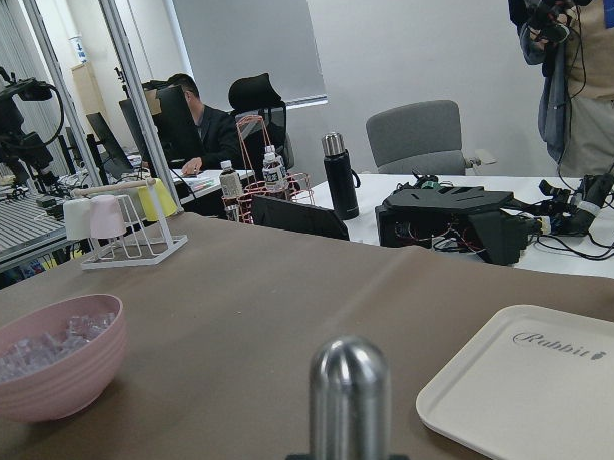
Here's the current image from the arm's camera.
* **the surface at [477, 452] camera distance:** 15 inches
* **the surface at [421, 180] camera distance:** 45 inches
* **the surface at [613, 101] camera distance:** 52 inches
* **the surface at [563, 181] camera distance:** 46 inches
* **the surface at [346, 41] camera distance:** 117 inches
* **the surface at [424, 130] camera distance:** 88 inches
